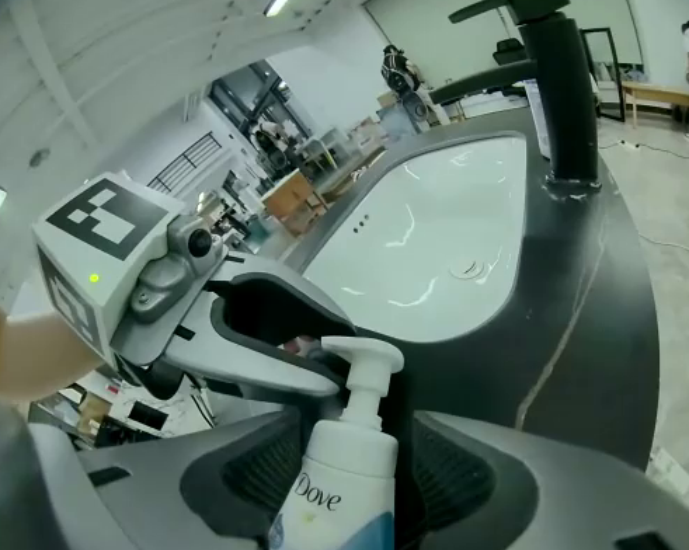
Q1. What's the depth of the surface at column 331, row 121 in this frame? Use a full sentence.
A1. The z-distance from the camera to the surface at column 331, row 121 is 398.7 cm.

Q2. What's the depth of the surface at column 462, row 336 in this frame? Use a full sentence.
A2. The z-distance from the camera to the surface at column 462, row 336 is 12.8 cm.

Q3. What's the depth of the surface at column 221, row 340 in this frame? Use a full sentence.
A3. The z-distance from the camera to the surface at column 221, row 340 is 10.5 cm.

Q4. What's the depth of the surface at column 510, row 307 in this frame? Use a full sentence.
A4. The z-distance from the camera to the surface at column 510, row 307 is 11.9 cm.

